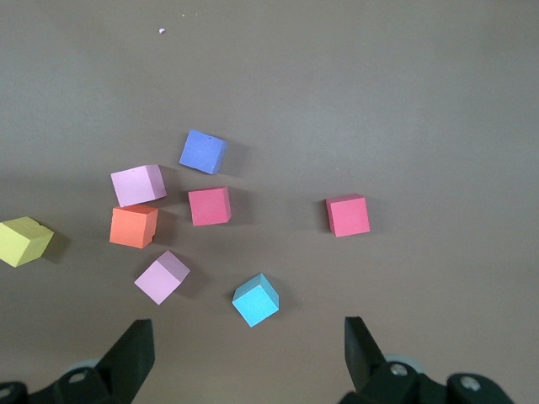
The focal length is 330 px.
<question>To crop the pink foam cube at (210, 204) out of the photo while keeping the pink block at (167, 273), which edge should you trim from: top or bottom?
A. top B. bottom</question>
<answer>A.</answer>
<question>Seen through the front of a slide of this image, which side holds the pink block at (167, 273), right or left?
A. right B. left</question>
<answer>B.</answer>
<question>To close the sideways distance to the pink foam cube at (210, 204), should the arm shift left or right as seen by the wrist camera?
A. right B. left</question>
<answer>B.</answer>
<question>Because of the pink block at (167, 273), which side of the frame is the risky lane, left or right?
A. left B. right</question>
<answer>A.</answer>
